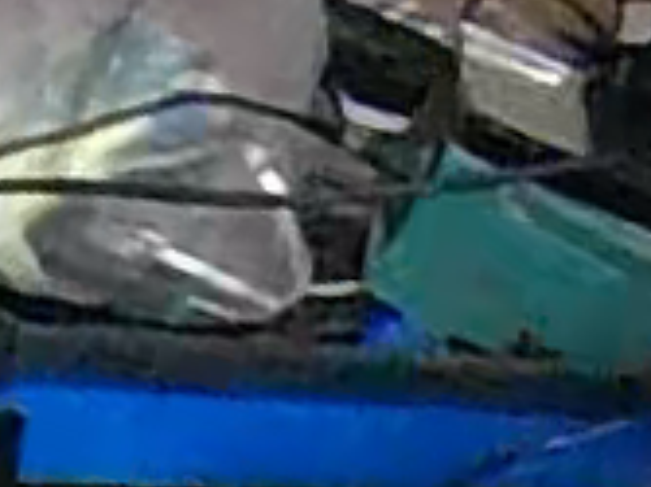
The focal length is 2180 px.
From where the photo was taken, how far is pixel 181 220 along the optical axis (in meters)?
0.980

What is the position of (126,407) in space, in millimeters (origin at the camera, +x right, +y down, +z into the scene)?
(-83, 69, 922)

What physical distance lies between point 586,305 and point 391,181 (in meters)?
0.107

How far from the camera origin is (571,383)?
0.965 metres

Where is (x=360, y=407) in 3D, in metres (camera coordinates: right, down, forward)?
(0.015, 0.072, 0.958)

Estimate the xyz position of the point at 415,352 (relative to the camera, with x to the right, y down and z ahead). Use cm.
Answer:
(4.0, 4.8, 96.7)

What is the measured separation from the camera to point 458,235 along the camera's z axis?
39.50 inches

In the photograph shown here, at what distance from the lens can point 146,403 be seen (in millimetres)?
924

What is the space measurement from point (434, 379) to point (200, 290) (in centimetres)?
11.6

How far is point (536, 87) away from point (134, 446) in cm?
24.4

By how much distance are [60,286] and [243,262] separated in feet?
0.294

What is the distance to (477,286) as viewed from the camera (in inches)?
40.04

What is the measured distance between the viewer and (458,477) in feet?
3.201

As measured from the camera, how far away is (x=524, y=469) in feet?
3.195

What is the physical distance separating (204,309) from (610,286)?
18.5 cm

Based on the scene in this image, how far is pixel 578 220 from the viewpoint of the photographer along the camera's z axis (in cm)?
96.5

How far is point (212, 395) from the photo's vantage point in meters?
0.930

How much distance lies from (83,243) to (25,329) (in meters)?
0.069
